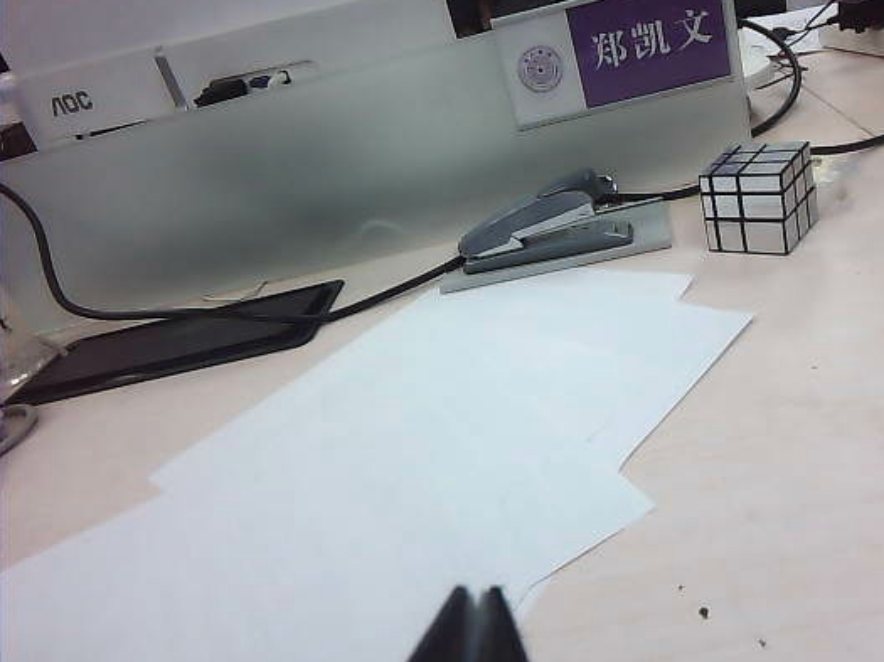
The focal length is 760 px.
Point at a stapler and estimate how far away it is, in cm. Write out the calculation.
Pixel: (554, 224)
Edges: (537, 192), (549, 258)
Size in the image = √((549 − 537)² + (258 − 192)²) = 67 px
Physical size ≈ 5.1 cm
Distance = focal length × physical size ÷ size in the image = 760 × 5.1 ÷ 67 = 57.9 cm
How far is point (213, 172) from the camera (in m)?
0.68
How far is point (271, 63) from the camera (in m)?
0.78
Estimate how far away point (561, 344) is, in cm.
47.9
